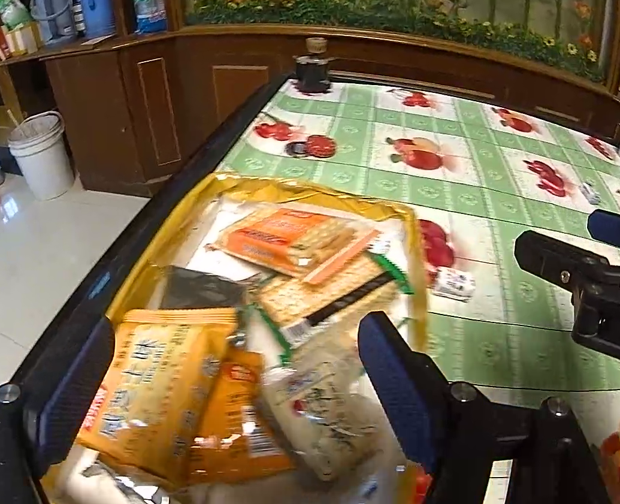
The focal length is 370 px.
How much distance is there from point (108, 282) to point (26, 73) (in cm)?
184.9

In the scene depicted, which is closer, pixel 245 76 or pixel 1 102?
pixel 245 76

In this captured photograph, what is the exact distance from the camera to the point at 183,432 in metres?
0.146

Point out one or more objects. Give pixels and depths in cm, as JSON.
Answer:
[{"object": "yellow tray", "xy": [413, 246], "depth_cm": 28.7}, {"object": "small white packet", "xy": [454, 284], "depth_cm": 27.7}, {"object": "yellow biscuit packet", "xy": [157, 394], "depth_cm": 15.7}, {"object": "orange cracker packet", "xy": [289, 238], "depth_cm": 24.9}]

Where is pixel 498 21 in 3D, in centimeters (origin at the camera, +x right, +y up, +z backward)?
(73.8, 78.8, -102.6)

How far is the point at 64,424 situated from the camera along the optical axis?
0.065 m

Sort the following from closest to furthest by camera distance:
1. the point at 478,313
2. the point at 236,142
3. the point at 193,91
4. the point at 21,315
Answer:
the point at 478,313, the point at 236,142, the point at 21,315, the point at 193,91

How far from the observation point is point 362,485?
17.5cm

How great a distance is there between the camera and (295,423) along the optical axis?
17.4 centimetres

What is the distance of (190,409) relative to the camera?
15.4cm

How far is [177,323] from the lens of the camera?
0.609ft

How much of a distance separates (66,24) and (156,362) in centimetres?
160.1

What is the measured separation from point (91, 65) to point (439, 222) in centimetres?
139.4

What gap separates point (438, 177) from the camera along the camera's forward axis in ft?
1.346

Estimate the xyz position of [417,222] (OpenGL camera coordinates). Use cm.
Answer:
(8.8, 2.3, -29.2)

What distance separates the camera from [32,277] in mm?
1157

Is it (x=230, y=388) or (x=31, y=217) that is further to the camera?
(x=31, y=217)

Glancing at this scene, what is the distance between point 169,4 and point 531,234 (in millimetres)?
1420
